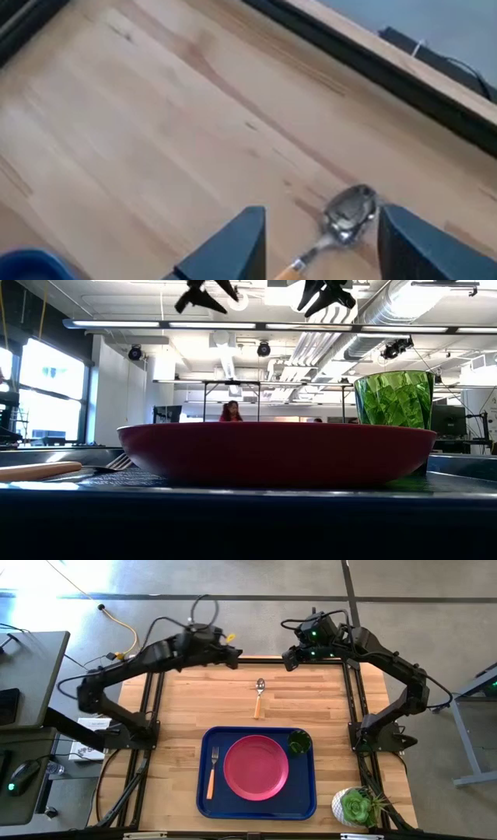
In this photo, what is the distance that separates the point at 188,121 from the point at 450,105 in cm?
26.1

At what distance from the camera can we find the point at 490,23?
141.3 cm

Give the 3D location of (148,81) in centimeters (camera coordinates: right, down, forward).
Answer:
(-11.1, -6.5, 57.1)

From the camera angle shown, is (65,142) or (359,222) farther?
(65,142)

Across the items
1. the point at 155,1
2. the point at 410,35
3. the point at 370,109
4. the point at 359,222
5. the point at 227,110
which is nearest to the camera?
the point at 359,222

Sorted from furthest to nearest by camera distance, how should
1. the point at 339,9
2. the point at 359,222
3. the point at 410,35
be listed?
the point at 339,9, the point at 410,35, the point at 359,222

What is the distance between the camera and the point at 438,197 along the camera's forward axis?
433 millimetres

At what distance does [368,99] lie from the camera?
48.8cm

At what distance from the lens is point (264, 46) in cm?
54.7

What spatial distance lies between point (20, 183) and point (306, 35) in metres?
0.35

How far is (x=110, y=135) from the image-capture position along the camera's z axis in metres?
0.56

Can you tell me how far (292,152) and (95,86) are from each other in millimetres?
251

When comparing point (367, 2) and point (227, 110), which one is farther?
point (367, 2)

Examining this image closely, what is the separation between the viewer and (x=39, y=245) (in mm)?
525

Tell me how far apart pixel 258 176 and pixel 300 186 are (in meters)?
0.04

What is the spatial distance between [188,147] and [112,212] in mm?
100

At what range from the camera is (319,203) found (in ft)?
1.52

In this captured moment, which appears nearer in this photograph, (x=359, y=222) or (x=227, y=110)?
(x=359, y=222)

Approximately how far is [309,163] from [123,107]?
0.22 m

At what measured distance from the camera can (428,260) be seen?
3.04 inches

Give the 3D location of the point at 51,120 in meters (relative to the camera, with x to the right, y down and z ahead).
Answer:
(-0.222, -0.022, 0.586)

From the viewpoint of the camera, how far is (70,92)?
595mm

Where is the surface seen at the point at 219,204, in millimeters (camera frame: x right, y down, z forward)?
(-27, 62, 489)
